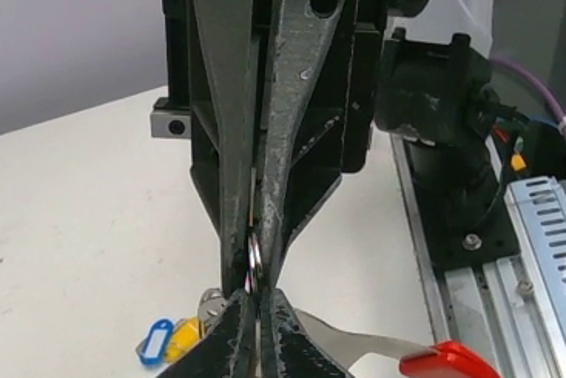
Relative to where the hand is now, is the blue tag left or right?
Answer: From what I can see, left.
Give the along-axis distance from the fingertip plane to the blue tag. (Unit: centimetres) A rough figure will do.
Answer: 18 centimetres from the fingertips.
